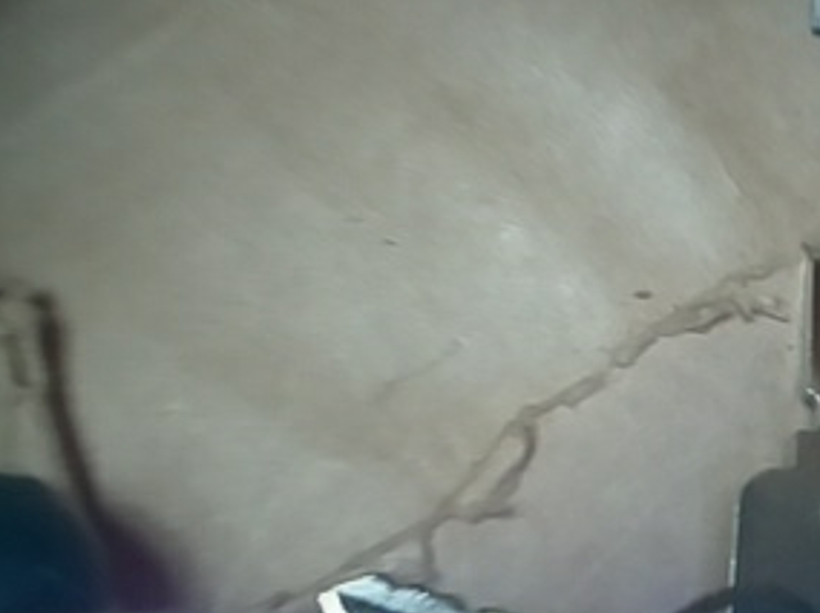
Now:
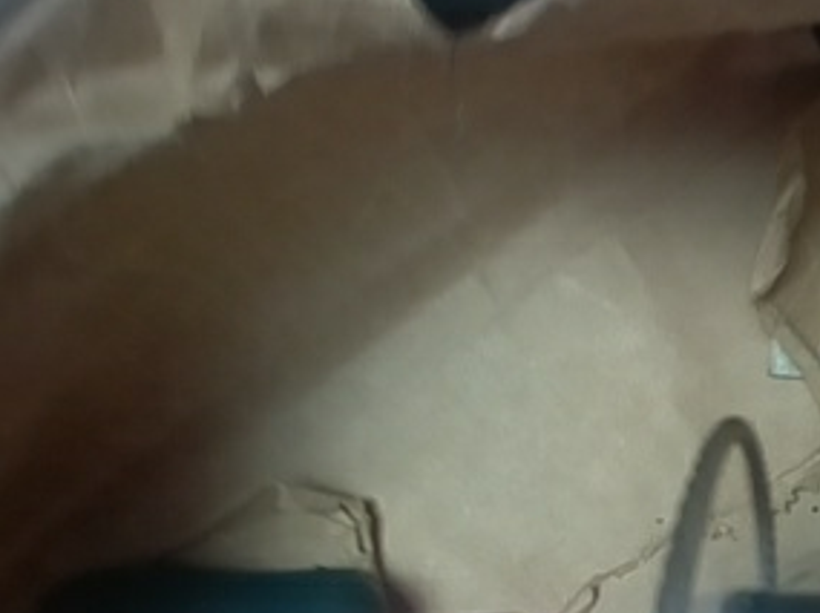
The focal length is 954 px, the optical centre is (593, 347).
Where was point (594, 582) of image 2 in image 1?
[524, 421]
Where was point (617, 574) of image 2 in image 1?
[568, 401]
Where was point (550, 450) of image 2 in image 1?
[421, 175]
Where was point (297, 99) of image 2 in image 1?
out of view
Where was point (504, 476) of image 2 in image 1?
[330, 228]
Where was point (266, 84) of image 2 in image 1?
out of view
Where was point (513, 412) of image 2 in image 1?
[343, 109]
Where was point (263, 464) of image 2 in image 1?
out of view
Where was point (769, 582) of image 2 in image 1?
out of view
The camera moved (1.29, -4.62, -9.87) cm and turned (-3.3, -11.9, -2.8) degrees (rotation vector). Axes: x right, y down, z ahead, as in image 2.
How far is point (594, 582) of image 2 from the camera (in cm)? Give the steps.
Same point in image 1: (524, 421)
Lens distortion: small
With the camera's turn undone = (524, 421) rotated by (3.3, 11.9, 2.8) degrees = (721, 367)
Shift in y = 367 − 582 = -215 px
Pixels from centre = 367 − 347 = 20 px
Depth = (focal length × move down − pixels from centre × move ahead) / shift = (954 × (-4.62) − 20 × (-9.87)) / (-215) = (-4407.48 − (-197.4)) / (-215) = -4210.08 / (-215) = 19.6 cm
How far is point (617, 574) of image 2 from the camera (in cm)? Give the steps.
Same point in image 1: (568, 401)
Lens distortion: small
With the camera's turn undone = (568, 401) rotated by (3.3, 11.9, 2.8) degrees = (767, 350)
Shift in y = 350 − 574 = -224 px
Pixels from centre = 350 − 347 = 3 px
Depth = (focal length × move down − pixels from centre × move ahead) / shift = (954 × (-4.62) − 3 × (-9.87)) / (-224) = (-4407.48 − (-29.61)) / (-224) = -4377.87 / (-224) = 19.5 cm
